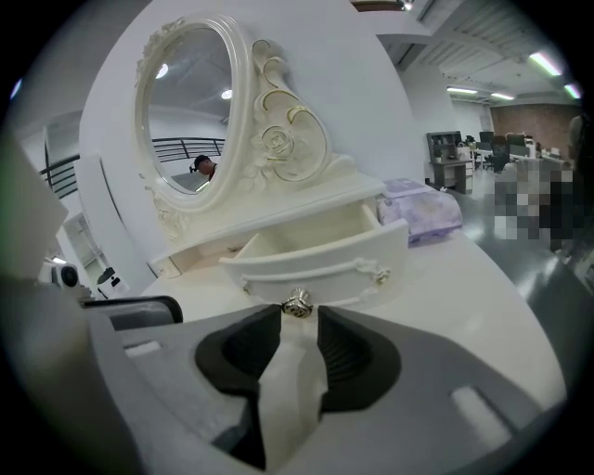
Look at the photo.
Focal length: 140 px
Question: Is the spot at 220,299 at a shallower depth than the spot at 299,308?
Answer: no

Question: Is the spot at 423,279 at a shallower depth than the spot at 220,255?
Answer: yes

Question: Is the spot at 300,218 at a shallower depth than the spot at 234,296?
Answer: yes

